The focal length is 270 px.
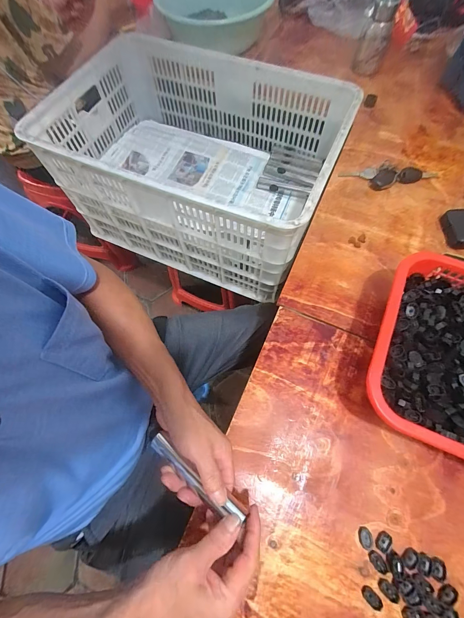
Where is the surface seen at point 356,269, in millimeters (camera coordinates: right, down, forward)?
(220, -69, 481)

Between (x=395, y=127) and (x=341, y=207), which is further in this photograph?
(x=395, y=127)

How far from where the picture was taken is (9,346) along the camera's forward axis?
214 millimetres

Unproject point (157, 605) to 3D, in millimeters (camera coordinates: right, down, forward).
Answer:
(-66, 262, 240)

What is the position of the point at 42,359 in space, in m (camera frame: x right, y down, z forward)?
(-0.166, 0.044, 0.239)

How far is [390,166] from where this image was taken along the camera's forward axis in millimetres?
551

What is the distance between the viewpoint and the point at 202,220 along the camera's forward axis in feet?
1.684

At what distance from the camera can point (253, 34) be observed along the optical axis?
677 mm

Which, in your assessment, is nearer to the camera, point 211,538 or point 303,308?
point 211,538

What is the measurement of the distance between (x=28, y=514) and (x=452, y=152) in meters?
0.871

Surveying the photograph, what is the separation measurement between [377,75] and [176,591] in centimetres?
99.9

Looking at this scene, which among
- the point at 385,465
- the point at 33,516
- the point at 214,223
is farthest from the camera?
the point at 214,223

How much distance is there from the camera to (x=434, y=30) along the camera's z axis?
0.645m

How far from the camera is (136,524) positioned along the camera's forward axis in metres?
0.436

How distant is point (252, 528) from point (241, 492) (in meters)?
0.067

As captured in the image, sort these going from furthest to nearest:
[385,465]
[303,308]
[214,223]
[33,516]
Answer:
1. [214,223]
2. [303,308]
3. [385,465]
4. [33,516]

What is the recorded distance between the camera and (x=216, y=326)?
60.7cm

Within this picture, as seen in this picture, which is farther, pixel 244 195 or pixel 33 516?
pixel 244 195

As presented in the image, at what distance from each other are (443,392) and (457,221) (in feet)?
1.054

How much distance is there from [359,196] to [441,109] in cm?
33.5

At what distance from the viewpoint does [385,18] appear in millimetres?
611

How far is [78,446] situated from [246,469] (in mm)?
214

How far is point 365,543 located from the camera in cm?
33.8
